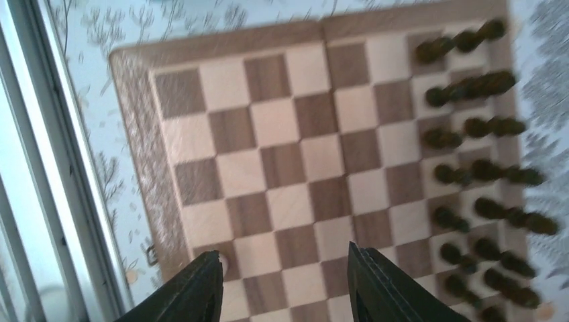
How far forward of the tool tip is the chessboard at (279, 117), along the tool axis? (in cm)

The axial distance from the jaws to the chessboard at (279, 117) is 12 cm.

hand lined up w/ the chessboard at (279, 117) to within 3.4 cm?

Yes

